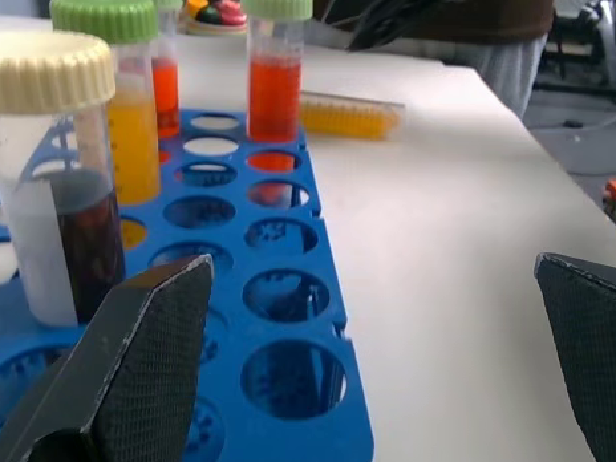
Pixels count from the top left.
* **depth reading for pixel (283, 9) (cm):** 25.3
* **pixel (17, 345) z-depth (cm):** 14.3
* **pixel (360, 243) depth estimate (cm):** 29.0
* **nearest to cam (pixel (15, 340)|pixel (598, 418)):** pixel (598, 418)
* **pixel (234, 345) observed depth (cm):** 14.8
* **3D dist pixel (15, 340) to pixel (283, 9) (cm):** 18.7
